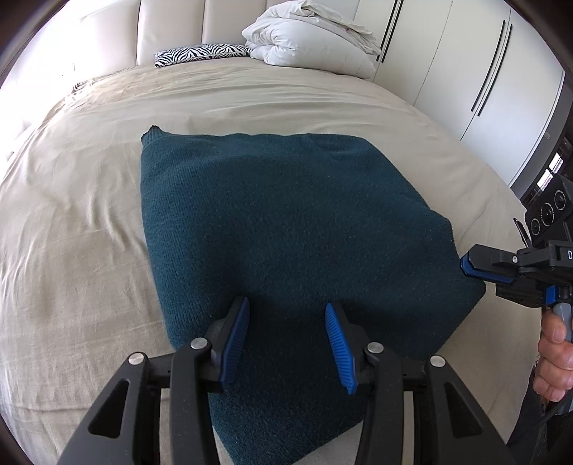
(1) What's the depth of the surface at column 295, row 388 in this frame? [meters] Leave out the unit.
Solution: 0.093
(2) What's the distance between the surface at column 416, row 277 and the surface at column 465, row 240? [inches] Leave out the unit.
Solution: 6.5
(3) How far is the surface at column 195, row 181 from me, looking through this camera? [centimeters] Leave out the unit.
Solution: 13.7
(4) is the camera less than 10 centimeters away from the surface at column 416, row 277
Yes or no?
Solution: No.
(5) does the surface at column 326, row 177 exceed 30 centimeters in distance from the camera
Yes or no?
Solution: No.
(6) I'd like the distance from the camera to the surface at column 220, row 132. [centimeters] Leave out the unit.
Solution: 25.0
